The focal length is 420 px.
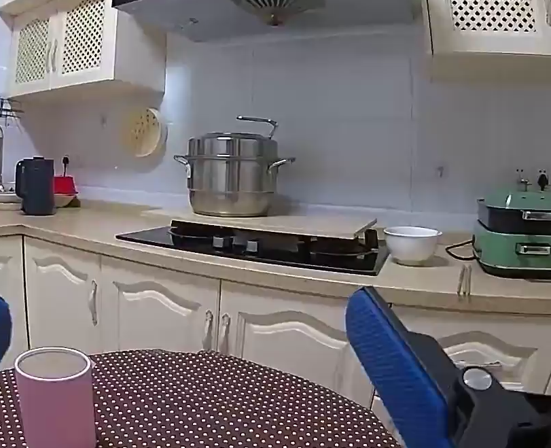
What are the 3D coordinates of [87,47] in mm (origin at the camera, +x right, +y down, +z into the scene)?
(-703, -679, 1390)

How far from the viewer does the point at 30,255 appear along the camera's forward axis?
1250 millimetres

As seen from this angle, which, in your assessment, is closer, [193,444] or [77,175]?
[193,444]

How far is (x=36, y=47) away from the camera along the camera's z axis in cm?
151.3

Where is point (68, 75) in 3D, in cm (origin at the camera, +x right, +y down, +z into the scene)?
(-81.1, -58.8, 144.4)

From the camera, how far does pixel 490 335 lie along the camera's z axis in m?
0.76

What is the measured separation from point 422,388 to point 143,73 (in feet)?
5.35

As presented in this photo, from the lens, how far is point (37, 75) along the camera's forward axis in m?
1.52

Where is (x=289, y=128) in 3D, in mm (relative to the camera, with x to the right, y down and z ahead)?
(56, -336, 1464)

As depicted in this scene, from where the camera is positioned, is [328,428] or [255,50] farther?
[255,50]

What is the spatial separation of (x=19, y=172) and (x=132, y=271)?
74.6 centimetres

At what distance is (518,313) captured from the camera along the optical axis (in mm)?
733

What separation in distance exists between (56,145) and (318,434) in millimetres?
1955

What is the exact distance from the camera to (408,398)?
93 millimetres

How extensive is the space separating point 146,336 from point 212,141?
22.92 inches

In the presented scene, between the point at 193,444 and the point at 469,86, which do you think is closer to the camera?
the point at 193,444

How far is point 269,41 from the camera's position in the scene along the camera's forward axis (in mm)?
1449

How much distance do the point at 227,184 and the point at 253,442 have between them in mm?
838

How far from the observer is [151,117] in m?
1.65

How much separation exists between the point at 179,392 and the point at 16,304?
1.05m

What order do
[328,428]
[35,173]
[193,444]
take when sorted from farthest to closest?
[35,173] → [328,428] → [193,444]

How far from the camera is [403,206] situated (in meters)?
1.33

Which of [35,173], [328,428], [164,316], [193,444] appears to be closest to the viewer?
[193,444]
